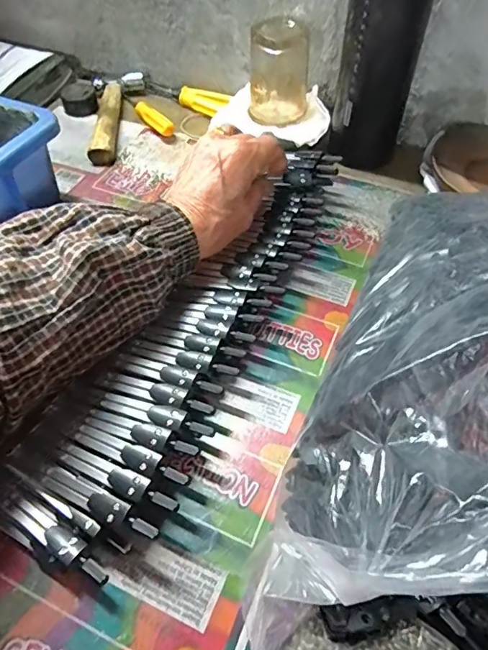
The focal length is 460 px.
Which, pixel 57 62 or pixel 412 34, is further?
pixel 57 62

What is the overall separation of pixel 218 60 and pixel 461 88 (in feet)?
0.815

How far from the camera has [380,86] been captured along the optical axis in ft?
1.292

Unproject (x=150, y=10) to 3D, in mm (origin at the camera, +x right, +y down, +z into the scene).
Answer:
(-98, -331, 480)

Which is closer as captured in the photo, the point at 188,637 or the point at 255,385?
the point at 188,637

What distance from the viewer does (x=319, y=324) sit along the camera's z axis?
1.119 feet

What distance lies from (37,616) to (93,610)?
28 millimetres

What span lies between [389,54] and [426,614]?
0.393 meters

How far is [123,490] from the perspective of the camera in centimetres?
23.7

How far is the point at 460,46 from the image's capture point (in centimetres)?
40.5

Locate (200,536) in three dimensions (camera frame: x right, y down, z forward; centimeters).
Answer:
(-2.4, 11.7, 25.3)

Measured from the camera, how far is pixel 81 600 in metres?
0.234

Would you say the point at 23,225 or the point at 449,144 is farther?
the point at 449,144

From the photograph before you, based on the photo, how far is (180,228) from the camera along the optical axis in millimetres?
295

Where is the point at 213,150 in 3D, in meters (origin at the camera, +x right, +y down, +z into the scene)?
(-0.021, -0.120, 0.313)

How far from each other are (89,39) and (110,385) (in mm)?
455

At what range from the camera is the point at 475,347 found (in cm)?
17.8

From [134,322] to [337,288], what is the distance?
0.535 feet

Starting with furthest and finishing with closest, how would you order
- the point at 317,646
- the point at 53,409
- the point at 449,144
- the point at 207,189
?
1. the point at 449,144
2. the point at 207,189
3. the point at 53,409
4. the point at 317,646

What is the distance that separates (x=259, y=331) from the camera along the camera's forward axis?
33.6cm

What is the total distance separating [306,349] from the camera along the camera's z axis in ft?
1.068

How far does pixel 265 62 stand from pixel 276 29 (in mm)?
30

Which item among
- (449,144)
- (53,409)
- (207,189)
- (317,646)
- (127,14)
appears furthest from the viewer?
(127,14)
